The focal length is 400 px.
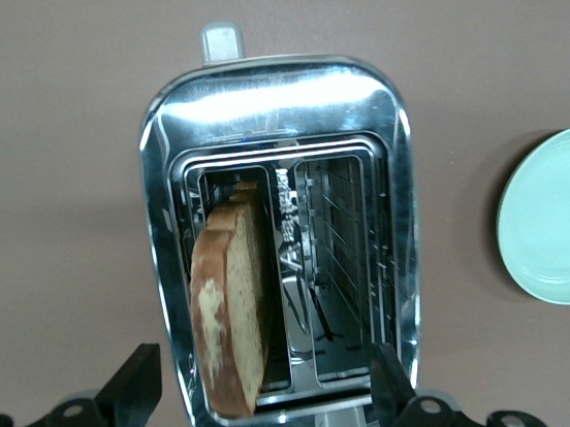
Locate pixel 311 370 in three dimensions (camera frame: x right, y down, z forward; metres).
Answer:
(0.016, 0.096, 0.245)

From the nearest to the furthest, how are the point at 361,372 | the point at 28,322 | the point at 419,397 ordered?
the point at 419,397 → the point at 361,372 → the point at 28,322

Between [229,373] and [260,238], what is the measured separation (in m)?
0.09

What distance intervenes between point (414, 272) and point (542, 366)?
14.58 inches

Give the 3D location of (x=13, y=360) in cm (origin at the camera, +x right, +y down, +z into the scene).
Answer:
(-27.9, 15.1, 41.6)

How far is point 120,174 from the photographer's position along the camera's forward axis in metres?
0.38

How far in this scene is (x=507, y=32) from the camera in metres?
0.39

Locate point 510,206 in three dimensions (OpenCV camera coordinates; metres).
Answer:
(0.242, -0.007, 0.423)

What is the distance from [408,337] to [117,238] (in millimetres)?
290

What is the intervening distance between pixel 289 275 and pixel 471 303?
0.31m

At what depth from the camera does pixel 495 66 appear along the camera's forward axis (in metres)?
0.40

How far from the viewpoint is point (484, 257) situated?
1.447 feet

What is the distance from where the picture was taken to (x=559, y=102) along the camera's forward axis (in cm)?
41.0

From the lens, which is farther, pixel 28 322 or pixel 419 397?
pixel 28 322

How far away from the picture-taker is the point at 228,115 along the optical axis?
0.20 m

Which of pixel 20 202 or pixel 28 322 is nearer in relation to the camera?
pixel 20 202

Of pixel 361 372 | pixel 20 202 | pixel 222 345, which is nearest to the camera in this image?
pixel 222 345

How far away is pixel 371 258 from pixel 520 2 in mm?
333

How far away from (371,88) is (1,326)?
425 mm

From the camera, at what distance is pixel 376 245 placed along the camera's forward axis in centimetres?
23.2

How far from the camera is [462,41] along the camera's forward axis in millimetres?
387

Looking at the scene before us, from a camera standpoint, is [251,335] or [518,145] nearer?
[251,335]

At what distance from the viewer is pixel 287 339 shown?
0.784 feet
